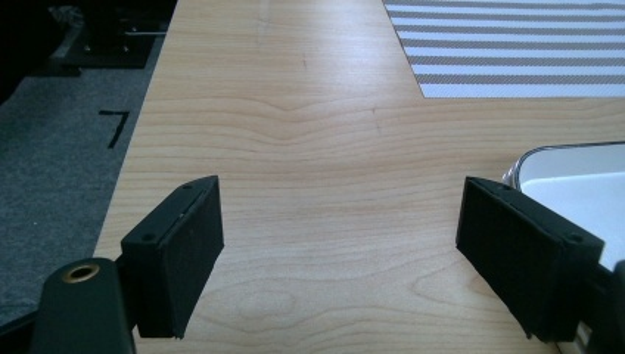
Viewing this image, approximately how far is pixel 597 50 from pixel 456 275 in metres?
0.267

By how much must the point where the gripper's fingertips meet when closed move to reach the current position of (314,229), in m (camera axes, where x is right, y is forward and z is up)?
(-0.009, 0.046, -0.018)

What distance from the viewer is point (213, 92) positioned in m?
0.212

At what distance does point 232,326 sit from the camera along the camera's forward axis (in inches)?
5.21

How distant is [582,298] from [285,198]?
12.6 cm

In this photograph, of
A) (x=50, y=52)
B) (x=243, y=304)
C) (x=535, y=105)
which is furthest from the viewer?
(x=50, y=52)

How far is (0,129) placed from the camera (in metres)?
1.008

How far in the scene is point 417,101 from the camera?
22.1cm

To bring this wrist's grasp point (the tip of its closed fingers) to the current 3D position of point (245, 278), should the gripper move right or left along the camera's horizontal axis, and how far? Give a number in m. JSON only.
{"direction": "left", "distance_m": 0.040}

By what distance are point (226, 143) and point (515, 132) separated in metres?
0.186

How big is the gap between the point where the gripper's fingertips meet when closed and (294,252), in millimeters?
51

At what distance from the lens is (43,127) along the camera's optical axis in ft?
3.342

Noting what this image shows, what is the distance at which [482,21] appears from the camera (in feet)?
0.954

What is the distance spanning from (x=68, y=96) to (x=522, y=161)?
1.368 meters

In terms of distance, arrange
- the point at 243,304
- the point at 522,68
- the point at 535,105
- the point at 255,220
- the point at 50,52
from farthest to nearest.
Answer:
1. the point at 50,52
2. the point at 522,68
3. the point at 535,105
4. the point at 255,220
5. the point at 243,304

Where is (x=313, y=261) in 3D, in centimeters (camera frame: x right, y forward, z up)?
(0.0, 15.0, -4.0)

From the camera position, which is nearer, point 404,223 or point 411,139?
point 404,223

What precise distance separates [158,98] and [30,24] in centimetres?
125.9

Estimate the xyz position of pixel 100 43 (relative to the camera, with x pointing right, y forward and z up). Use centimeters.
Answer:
(-81.3, 121.8, 51.4)

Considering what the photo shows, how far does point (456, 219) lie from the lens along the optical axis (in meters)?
0.169

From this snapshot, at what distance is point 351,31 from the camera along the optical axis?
0.871 feet

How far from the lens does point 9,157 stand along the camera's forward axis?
0.951 meters

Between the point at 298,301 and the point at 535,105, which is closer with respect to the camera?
the point at 298,301

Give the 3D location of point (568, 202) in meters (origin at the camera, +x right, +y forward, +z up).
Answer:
(0.137, 0.171, -0.014)

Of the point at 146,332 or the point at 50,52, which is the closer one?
the point at 146,332

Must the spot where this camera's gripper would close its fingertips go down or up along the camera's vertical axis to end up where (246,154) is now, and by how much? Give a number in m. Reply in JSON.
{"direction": "up", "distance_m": 0.021}

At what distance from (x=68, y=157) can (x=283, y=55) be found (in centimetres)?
101.9
